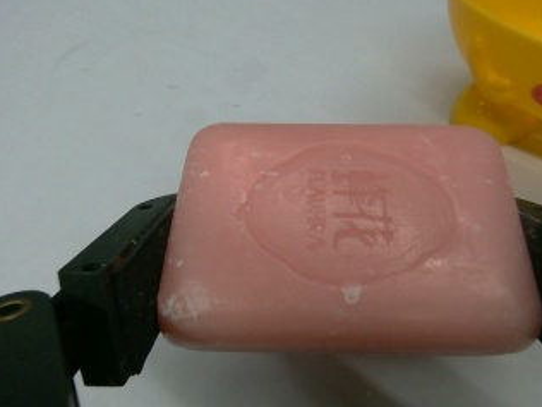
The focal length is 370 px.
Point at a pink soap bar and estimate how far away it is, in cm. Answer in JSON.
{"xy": [347, 249], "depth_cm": 7.2}
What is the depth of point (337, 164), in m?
0.081
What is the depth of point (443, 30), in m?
0.200
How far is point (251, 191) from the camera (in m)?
0.078
